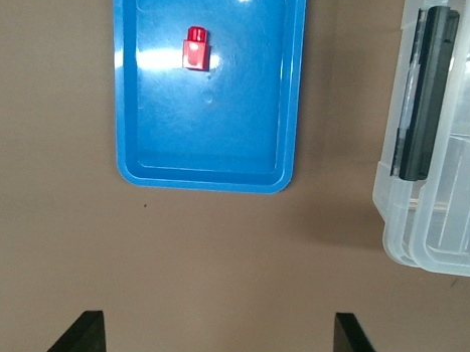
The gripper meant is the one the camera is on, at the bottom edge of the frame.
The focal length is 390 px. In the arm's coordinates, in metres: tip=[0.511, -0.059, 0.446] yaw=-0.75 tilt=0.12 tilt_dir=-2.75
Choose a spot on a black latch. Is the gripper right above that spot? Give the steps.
Black latch: pixel (436, 28)
Where the gripper would land: (251, 170)
Error right in the picture ≈ 0.194 m
Error up in the picture ≈ 0.170 m
Picture right, in the arm's axes = (cos(yaw), sin(yaw)) = (cos(-0.75), sin(-0.75)) = (0.732, -0.682)
Picture up, in the arm's axes = (-sin(yaw), cos(yaw)) = (0.682, 0.732)
Move = error right × picture right + error up × picture up = 0.194 × (0.732, -0.682) + 0.170 × (0.682, 0.732) = (0.258, -0.008) m
New position = tip + move = (0.511, -0.059) + (0.258, -0.008) = (0.769, -0.067) m
Length of the move = √(0.258² + (-0.008)²) = 0.258 m
Lined up (within 0.02 m)? 0.258 ≥ 0.02, so no
